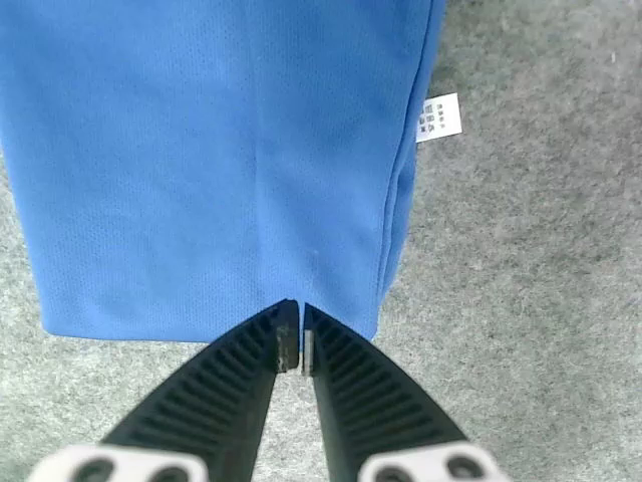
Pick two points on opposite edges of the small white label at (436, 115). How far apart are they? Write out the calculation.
Real size ≈ 1.4 cm
Opposite edges: (432, 97), (441, 136)
Size in pixels = √((441 - 432)² + (136 - 97)²) = 40 px
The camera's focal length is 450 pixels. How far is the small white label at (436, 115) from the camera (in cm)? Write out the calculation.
Depth = focal length · real size / size in pixels = 450 · 1.4 / 40 = 15.8 cm
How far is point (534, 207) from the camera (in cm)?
18.4
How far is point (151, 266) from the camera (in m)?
0.18
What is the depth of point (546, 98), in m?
0.17
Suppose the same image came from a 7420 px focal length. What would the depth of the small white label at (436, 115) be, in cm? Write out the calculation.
Depth = focal length · real size / size in pixels = 7420 · 1.4 / 40 = 259.7 cm
